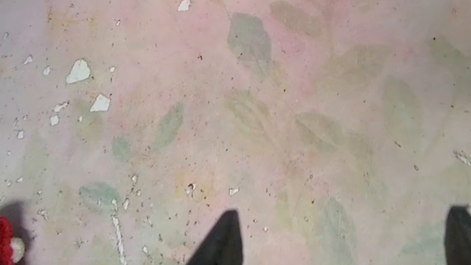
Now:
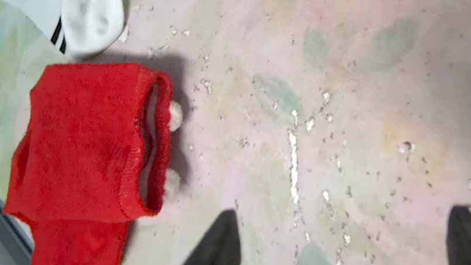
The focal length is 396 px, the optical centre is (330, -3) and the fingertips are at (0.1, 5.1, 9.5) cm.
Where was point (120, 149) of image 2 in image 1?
out of view
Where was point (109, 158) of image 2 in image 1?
out of view
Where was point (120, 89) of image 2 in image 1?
out of view
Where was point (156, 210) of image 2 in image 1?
out of view
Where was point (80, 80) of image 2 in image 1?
out of view
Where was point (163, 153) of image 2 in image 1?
out of view
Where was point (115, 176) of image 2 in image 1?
out of view
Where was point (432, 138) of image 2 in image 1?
[204, 174]
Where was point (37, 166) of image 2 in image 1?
out of view
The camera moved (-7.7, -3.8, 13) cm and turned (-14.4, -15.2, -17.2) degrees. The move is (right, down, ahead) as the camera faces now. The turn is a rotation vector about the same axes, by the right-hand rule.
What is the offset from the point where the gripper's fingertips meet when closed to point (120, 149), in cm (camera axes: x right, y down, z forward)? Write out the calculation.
In image 1: out of view, so can't triangulate
Depth ≈ 22.4 cm
Right of the camera ≈ -12.0 cm
Down from the camera ≈ 8.0 cm
From the fingertips = (right, down, depth) - fingertips = (-12.0, 8.0, 22.4) - (0.1, 5.1, 9.5) = (-12.1, 2.9, 12.9) cm
If I closed now, would that point be between the fingertips? no
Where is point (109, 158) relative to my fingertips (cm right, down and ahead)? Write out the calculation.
In image 1: out of view, so can't triangulate
Depth ≈ 22.3 cm
Right of the camera ≈ -12.6 cm
Down from the camera ≈ 8.4 cm
From the fingertips = (right, down, depth) - fingertips = (-12.6, 8.4, 22.3) - (0.1, 5.1, 9.5) = (-12.7, 3.3, 12.8) cm
If I closed now, would that point be between the fingertips? no
